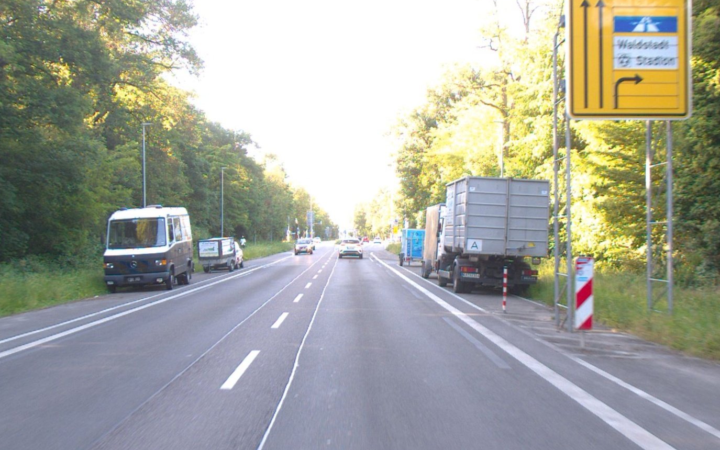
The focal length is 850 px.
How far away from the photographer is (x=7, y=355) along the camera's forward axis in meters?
11.8

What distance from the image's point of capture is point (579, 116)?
14194mm

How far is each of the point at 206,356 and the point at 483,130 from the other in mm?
64760

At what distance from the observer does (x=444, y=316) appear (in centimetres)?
1669

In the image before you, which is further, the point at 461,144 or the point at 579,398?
the point at 461,144

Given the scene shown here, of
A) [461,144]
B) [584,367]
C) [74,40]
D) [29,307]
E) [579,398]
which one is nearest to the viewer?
[579,398]

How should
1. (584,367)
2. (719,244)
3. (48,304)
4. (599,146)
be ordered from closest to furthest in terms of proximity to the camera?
(584,367)
(48,304)
(719,244)
(599,146)

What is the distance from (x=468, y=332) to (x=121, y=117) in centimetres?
4399

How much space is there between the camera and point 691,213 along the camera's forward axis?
2397cm

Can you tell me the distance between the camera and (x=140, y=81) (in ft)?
185

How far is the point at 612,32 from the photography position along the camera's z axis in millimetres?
14229

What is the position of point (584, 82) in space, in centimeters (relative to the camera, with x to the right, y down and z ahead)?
(378, -229, 1422)

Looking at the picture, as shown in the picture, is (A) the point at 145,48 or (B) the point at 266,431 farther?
(A) the point at 145,48

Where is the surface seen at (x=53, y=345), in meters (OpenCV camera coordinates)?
(-4.67, 1.74, 12.89)

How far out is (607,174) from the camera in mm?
31262

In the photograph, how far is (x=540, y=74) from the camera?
38.7m

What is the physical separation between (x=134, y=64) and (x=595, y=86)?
44.1m

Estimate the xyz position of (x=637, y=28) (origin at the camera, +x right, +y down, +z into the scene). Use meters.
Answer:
(4.67, -3.16, 14.24)

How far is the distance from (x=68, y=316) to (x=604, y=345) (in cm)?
1162

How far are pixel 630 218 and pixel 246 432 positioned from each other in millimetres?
27620

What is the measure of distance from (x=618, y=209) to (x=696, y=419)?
82.9 ft

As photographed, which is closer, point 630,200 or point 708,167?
point 708,167

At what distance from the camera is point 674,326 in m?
11.9
